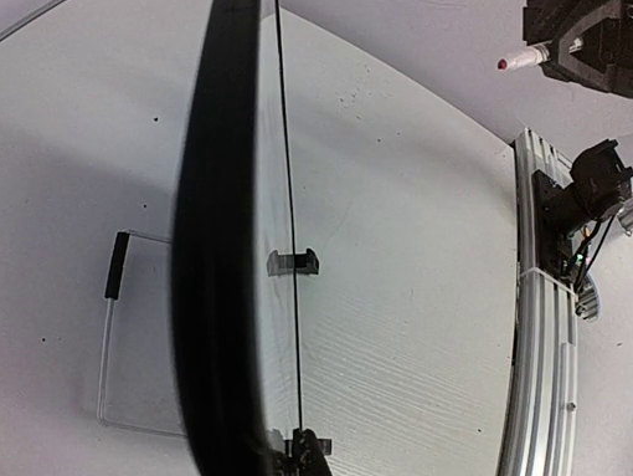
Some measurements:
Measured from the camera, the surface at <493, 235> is fifty-two centimetres away.
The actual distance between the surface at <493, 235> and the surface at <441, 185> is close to ten centimetres.
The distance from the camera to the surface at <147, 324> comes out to thirty centimetres.
